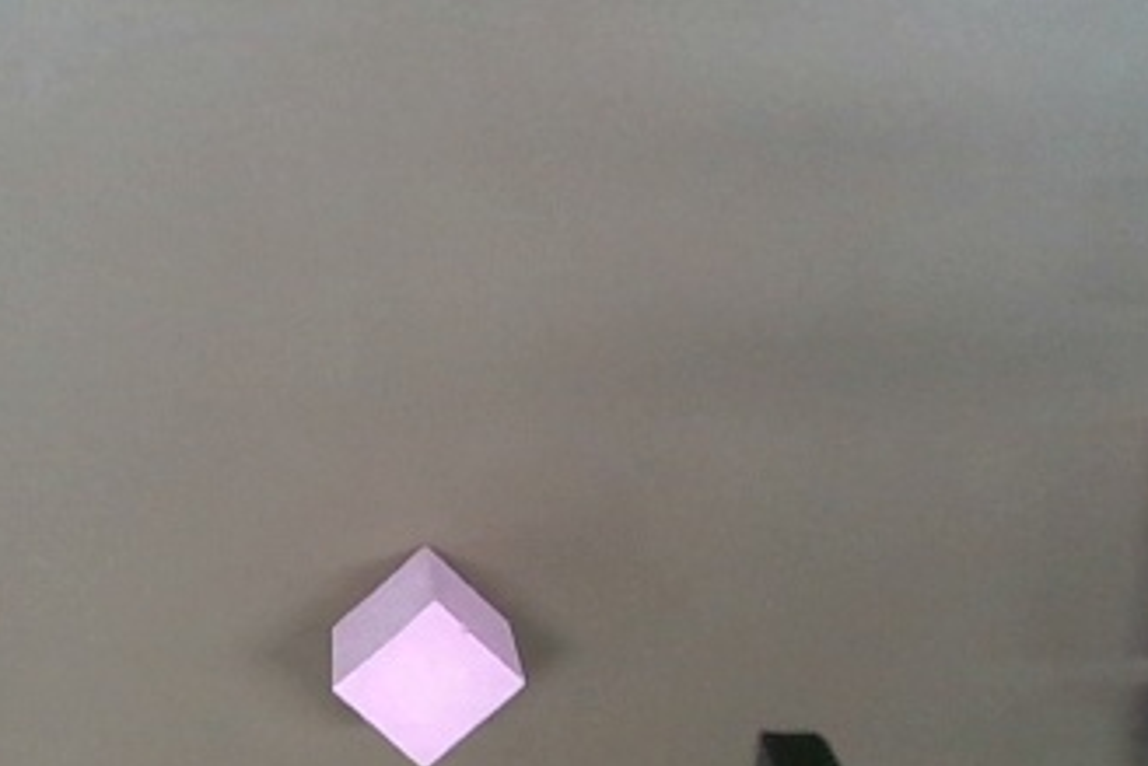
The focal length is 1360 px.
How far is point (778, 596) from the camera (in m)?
0.673
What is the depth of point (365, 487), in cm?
64.4
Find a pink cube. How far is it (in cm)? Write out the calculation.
Position in the image: (425, 662)
Endpoints: (365, 601), (484, 720)
Apparent size = √((484 − 365)² + (720 − 601)²) = 168 px
Physical size ≈ 7.8 cm
Depth = focal length × physical size / apparent size = 1360 × 7.8 / 168 = 63.1 cm
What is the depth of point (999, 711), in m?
0.697
